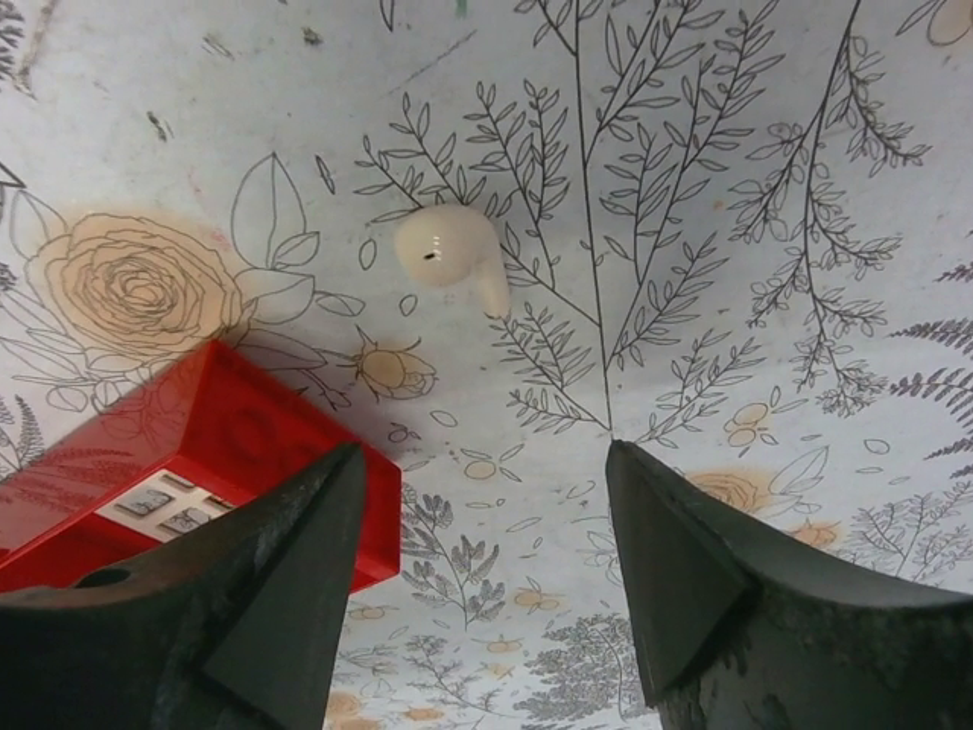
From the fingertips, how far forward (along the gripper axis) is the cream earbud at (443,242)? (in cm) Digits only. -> 2.0
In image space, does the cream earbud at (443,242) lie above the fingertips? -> yes
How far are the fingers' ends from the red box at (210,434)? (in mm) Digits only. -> 58
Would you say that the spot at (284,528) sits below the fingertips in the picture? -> yes
